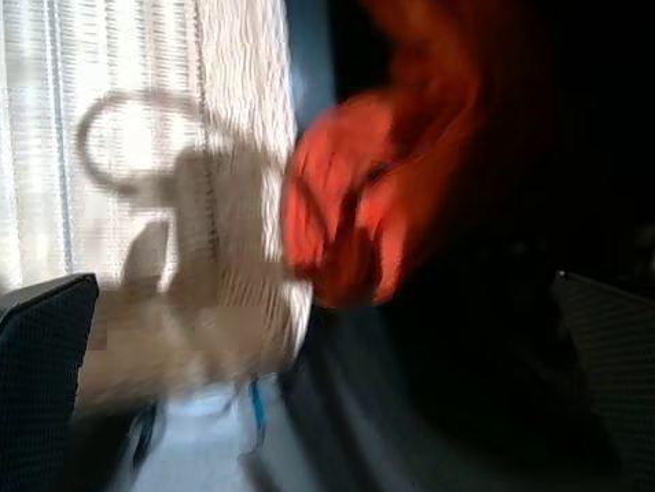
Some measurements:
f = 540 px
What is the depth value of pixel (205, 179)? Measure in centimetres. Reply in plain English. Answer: 31.0 centimetres or so.
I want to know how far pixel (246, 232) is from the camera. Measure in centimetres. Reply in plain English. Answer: 29.2 centimetres or so.
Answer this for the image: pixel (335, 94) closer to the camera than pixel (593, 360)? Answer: Nope
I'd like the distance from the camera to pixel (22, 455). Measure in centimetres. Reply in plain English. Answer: Maybe 7.2 centimetres.
